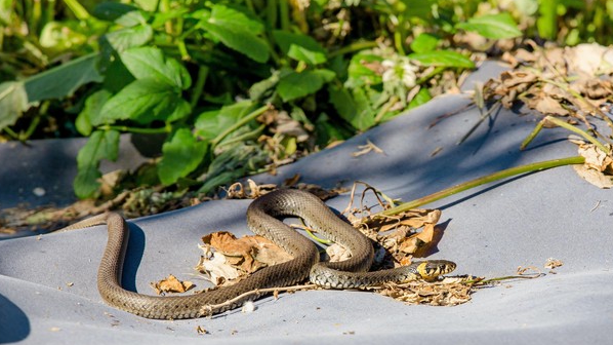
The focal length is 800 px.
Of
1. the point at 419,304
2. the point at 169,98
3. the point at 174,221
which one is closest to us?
the point at 419,304

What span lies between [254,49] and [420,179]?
1.64 meters

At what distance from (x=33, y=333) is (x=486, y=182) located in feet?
8.47

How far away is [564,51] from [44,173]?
4349 mm

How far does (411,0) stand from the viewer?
6463 millimetres

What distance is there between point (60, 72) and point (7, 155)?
3.17ft

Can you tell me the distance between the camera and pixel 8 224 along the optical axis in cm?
583

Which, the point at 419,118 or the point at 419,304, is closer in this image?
the point at 419,304

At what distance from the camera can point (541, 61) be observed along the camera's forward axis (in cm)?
608

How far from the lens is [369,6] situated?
6796 millimetres

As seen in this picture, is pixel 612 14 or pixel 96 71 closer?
pixel 96 71

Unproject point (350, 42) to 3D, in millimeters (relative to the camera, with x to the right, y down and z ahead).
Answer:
(395, -1177, 7284)

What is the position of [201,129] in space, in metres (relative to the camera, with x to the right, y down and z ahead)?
(-0.80, -0.32, 6.10)

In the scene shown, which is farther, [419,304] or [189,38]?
[189,38]

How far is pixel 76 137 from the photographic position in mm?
7263

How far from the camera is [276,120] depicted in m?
6.27

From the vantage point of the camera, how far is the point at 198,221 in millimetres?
4695

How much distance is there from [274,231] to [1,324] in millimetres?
1787

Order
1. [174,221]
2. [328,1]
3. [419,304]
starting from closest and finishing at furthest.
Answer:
[419,304] < [174,221] < [328,1]

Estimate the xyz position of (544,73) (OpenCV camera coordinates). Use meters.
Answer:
(1.74, -0.72, 5.87)

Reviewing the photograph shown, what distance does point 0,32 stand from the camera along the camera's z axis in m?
7.57

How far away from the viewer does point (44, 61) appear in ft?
24.0

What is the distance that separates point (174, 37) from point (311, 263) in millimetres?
2907
